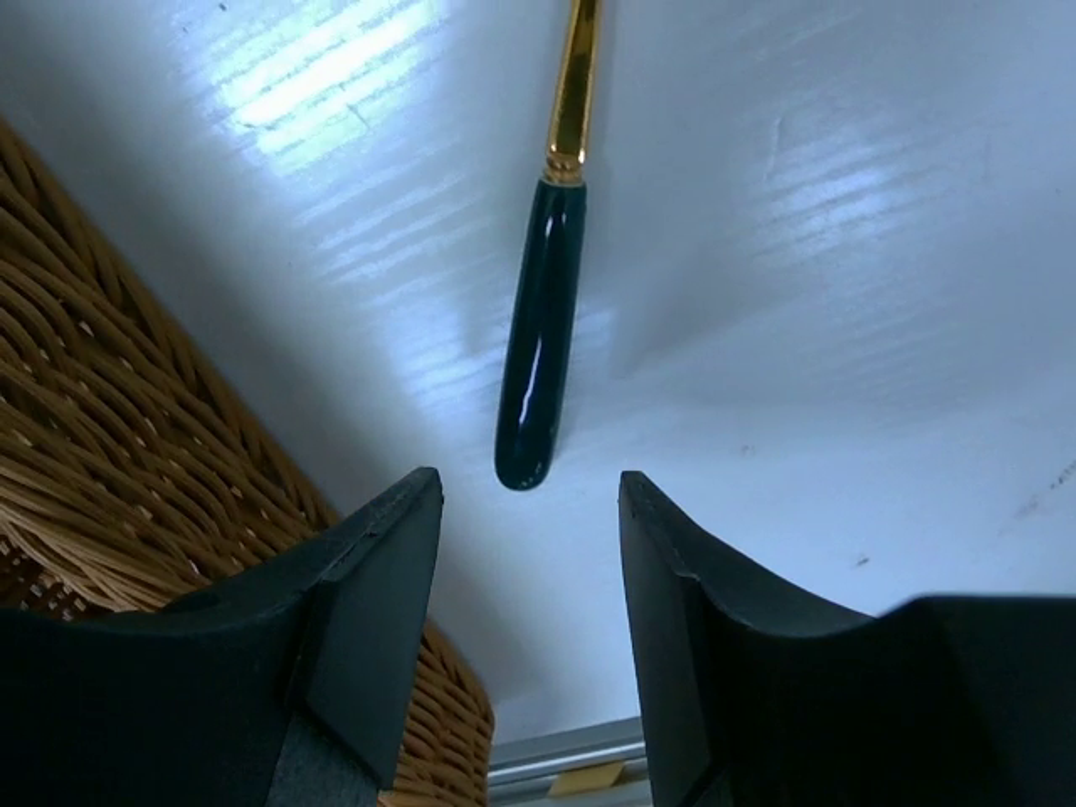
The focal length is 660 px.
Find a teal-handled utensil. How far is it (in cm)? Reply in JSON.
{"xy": [540, 340], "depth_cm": 15.1}
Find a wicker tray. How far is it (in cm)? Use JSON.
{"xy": [147, 488], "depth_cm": 13.6}
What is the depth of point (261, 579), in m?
0.085
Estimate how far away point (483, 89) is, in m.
0.127
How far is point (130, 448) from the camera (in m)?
0.139
